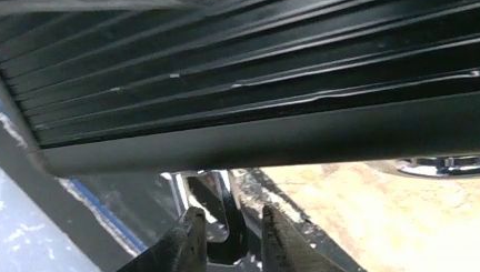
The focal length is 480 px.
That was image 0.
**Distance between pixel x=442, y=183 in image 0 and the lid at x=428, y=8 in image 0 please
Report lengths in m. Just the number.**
0.10

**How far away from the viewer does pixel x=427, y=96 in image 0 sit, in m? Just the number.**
0.08

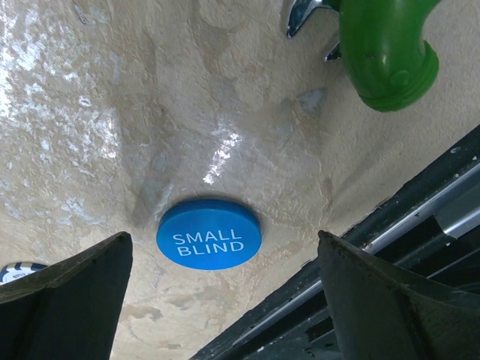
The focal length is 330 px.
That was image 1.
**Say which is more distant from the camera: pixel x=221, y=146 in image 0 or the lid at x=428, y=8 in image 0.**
pixel x=221, y=146 in image 0

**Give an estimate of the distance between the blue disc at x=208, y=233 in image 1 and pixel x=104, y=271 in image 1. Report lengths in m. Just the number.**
0.05

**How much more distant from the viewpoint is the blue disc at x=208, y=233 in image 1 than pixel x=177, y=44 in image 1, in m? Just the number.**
0.05

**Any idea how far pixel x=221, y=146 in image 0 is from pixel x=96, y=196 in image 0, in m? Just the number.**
0.17

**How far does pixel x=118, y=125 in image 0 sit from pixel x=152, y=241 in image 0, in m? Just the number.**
0.14

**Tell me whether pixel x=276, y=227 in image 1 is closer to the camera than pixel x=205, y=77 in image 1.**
No

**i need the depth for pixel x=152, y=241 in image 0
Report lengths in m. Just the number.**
0.25

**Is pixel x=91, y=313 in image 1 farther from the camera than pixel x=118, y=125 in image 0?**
No

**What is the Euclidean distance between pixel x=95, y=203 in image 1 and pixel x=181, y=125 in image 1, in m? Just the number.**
0.06

